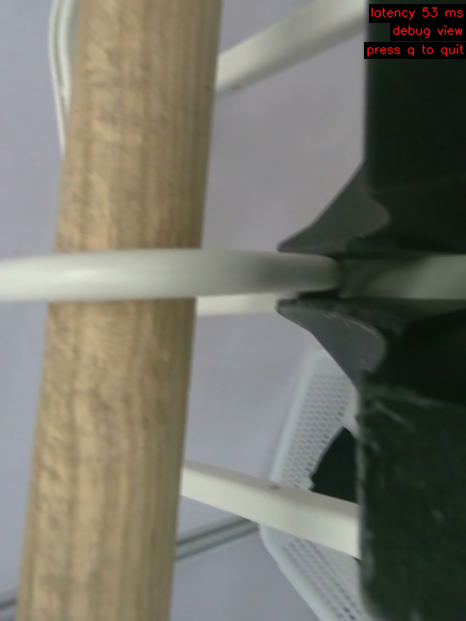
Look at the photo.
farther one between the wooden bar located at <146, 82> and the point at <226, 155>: The point at <226, 155>.
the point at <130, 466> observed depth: 0.08 metres.
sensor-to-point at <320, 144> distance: 0.43 metres.
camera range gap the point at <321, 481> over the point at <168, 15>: 0.65 metres.
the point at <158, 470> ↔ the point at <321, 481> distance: 0.71 metres.
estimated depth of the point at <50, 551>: 0.08 metres.
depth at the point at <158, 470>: 0.08 metres.
